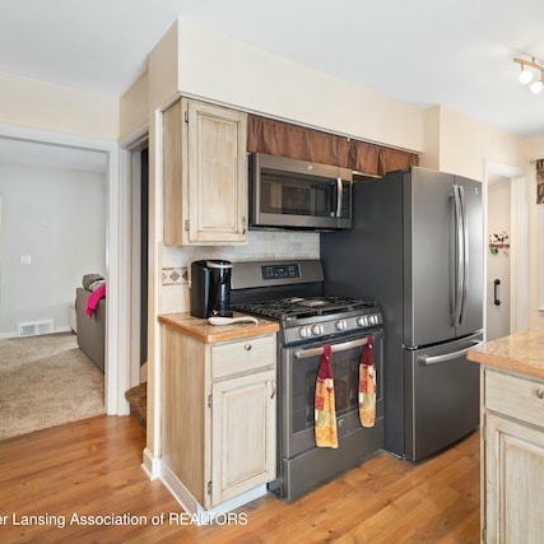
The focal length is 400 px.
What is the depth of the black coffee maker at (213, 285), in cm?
214.5
